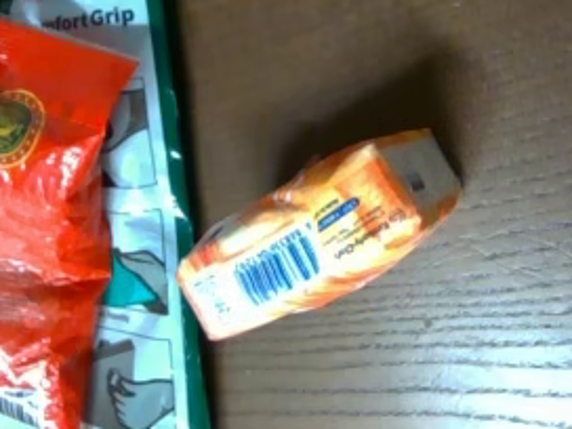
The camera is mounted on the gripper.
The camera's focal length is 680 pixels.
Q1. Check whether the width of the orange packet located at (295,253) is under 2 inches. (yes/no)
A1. yes

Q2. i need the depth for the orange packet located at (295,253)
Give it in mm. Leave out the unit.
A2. 177

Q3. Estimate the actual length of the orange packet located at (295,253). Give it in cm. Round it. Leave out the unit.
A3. 8

